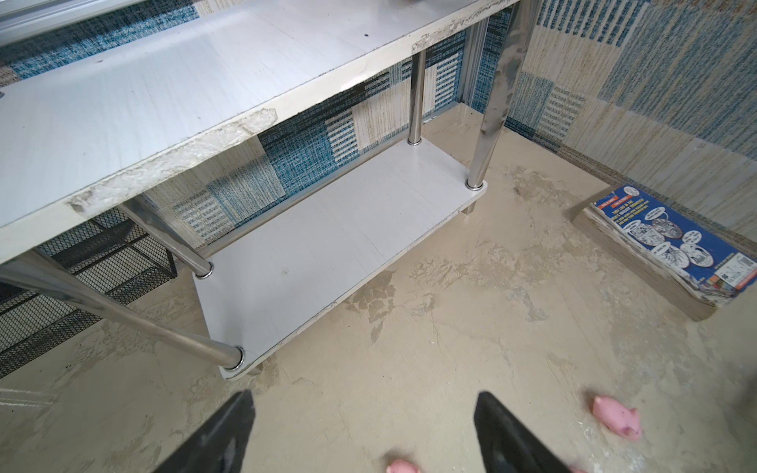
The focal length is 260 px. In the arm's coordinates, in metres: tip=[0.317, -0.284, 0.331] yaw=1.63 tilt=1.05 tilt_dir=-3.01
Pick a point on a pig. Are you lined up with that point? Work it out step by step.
Pig: pixel (616, 418)
Going straight down, the gripper lands at: (392, 406)
Offset right in the image ≈ 0.261 m
Offset up in the image ≈ -0.014 m
Image right, in the arm's axes = (cos(yaw), sin(yaw)) = (cos(1.63), sin(1.63)) = (-0.059, 0.998)
Image up, in the arm's axes = (-sin(yaw), cos(yaw)) = (-0.998, -0.059)
Move = offset right × image right + offset up × image up = 0.261 × (-0.059, 0.998) + (-0.014) × (-0.998, -0.059) = (-0.001, 0.261) m
Target = tip + move = (0.317, -0.284) + (-0.001, 0.261) = (0.316, -0.023) m
Distance to move = √((-0.001)² + 0.261²) = 0.261 m
Lined up (within 0.02 m)? 0.261 ≥ 0.02, so no
